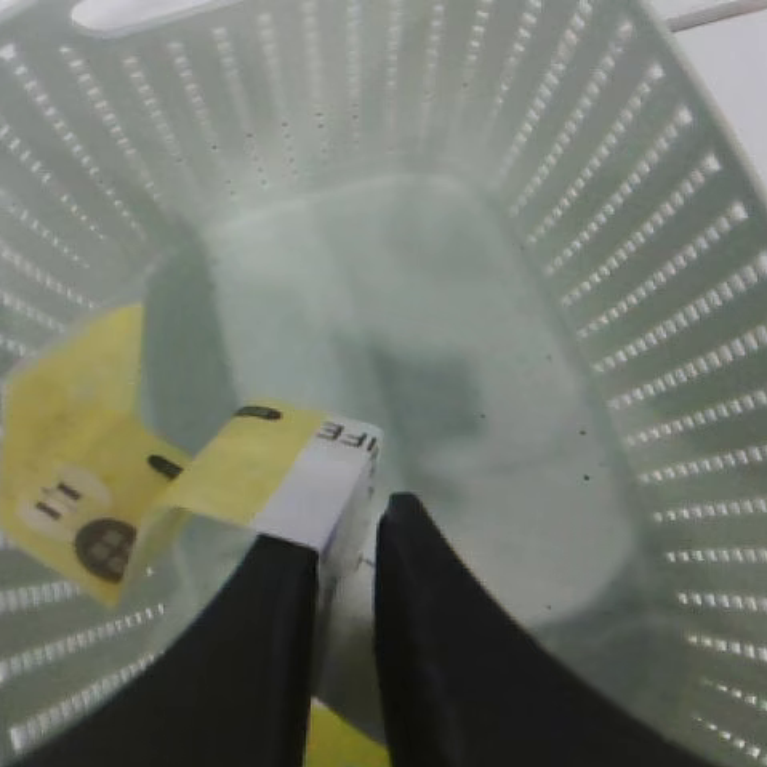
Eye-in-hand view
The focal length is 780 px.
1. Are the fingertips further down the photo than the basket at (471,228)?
yes
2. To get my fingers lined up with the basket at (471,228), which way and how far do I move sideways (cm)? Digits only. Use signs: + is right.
4.3
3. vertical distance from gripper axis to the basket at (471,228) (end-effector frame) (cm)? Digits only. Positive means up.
0.9
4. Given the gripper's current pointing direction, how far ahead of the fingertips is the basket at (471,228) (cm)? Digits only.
13.5
